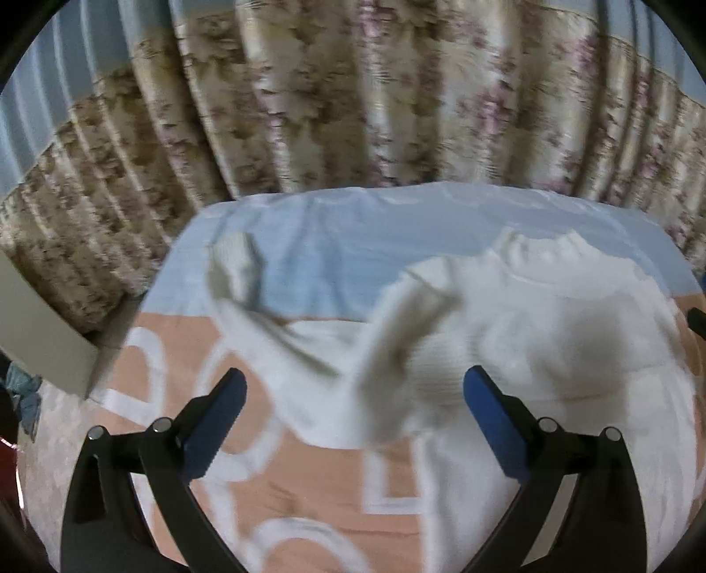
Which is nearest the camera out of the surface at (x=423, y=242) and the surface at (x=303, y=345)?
The surface at (x=303, y=345).
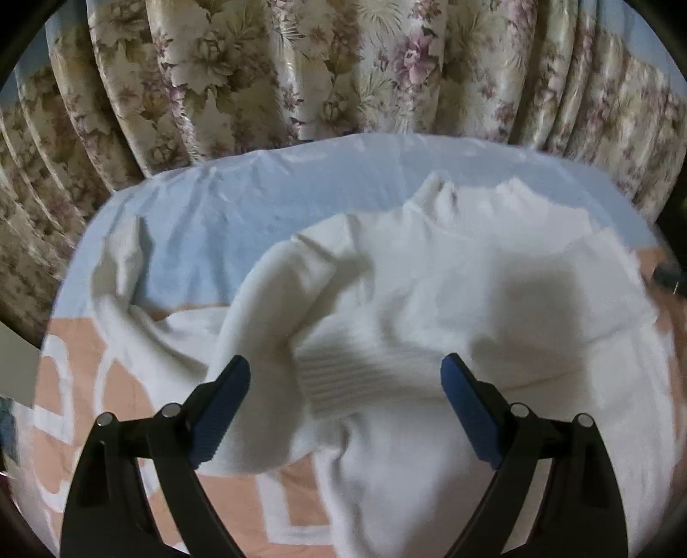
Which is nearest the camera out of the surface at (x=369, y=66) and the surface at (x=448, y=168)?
The surface at (x=448, y=168).
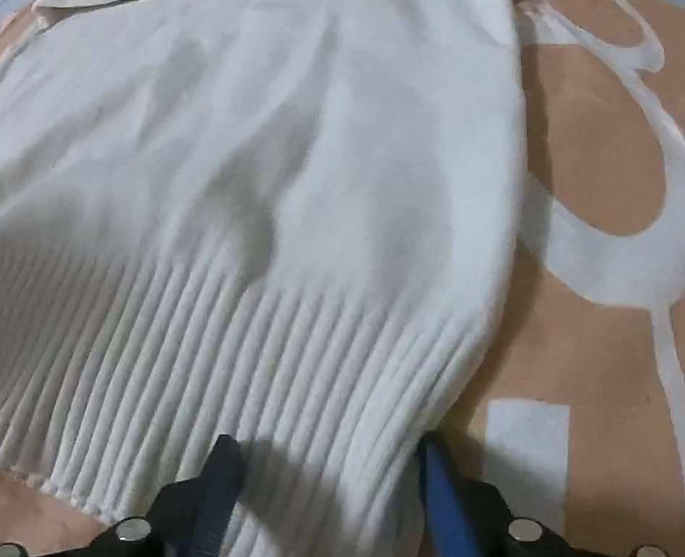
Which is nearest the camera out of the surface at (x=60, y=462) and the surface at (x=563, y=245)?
The surface at (x=60, y=462).
